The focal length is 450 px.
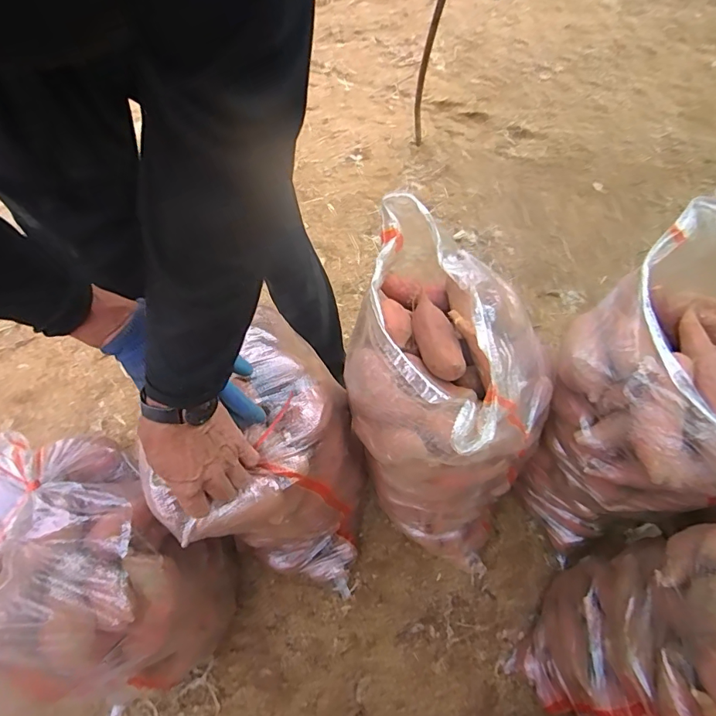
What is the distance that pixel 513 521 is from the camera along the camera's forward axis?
3.201 feet

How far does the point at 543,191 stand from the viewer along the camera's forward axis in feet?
4.665

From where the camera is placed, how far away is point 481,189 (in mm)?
1443

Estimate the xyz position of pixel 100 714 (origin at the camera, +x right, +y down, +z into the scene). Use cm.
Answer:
(-47.6, 66.1, 83.2)

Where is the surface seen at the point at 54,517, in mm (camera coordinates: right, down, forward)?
(-346, 182, 511)

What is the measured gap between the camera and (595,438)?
603mm

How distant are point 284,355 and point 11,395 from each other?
0.919 metres

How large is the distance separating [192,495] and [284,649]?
1.953ft

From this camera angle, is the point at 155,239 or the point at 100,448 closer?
the point at 155,239

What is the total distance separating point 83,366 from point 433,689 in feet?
3.630

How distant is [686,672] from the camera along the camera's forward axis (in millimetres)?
481

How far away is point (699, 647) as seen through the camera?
47.4 cm

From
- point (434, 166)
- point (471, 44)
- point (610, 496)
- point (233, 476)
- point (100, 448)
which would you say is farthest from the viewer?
point (471, 44)

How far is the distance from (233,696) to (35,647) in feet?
1.707

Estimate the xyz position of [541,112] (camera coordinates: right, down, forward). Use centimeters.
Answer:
(66.6, -89.0, 162.8)

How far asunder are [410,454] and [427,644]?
561 mm

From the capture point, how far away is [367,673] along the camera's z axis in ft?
2.761

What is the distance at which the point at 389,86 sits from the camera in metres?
1.748

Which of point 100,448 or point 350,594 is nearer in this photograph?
point 100,448

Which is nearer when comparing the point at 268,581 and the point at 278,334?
the point at 278,334

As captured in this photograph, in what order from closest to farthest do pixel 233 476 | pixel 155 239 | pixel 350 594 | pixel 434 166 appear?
pixel 155 239, pixel 233 476, pixel 350 594, pixel 434 166

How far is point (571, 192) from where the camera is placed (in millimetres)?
1407

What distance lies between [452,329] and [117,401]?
0.923 metres
